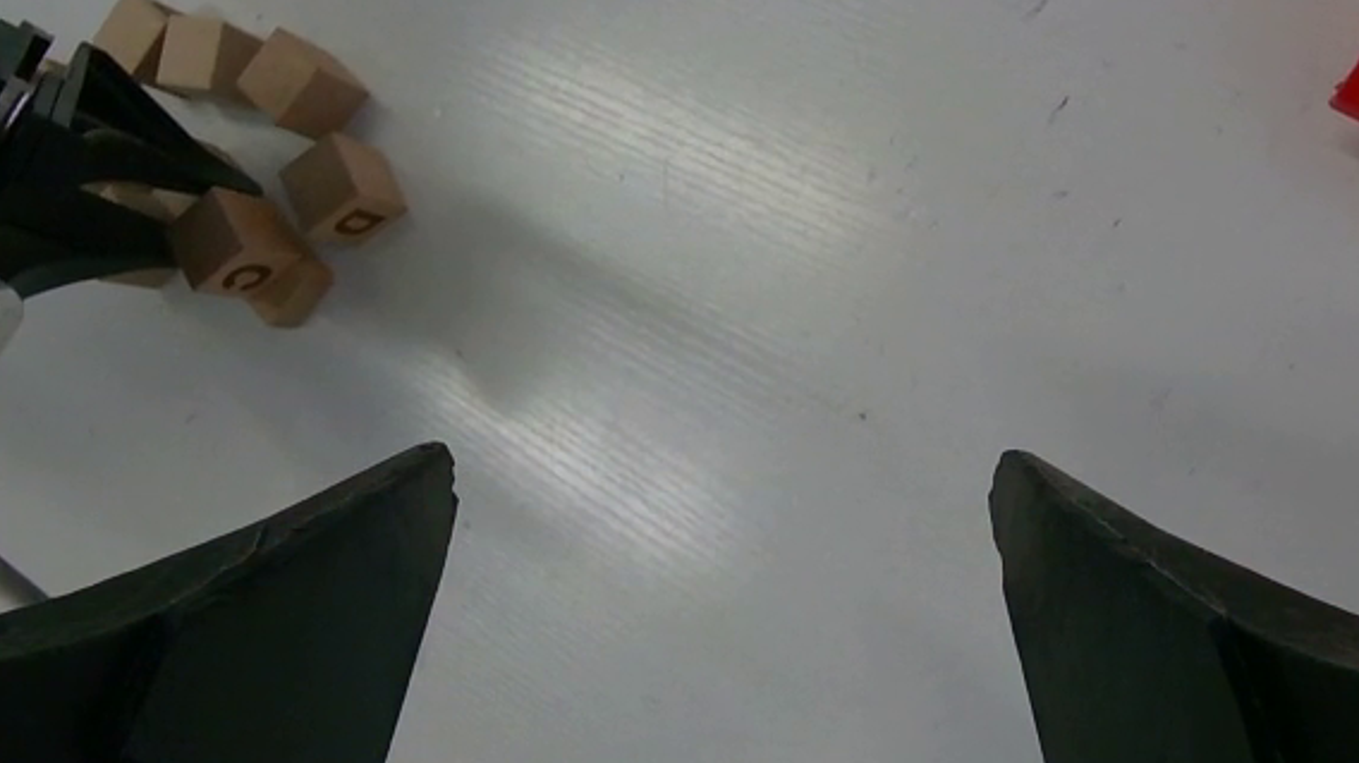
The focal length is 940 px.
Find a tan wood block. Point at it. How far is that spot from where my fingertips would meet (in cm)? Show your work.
Where the fingertips would meet: pixel (719, 468), depth: about 14.9 cm
Tan wood block: pixel (295, 295), depth: about 38.2 cm
Forward = object depth - fingertip depth = 38.2 - 14.9 = 23.3 cm
Right of the fingertips: about -18.2 cm
Down from the fingertips: about -4.1 cm
Total distance = sqrt(forward^2 + right^2 + down^2) = sqrt(23.3^2 + (-18.2)^2 + (-4.1)^2) = 29.8 cm
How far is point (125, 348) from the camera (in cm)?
42.4
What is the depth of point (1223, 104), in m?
0.300
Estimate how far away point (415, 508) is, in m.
0.133
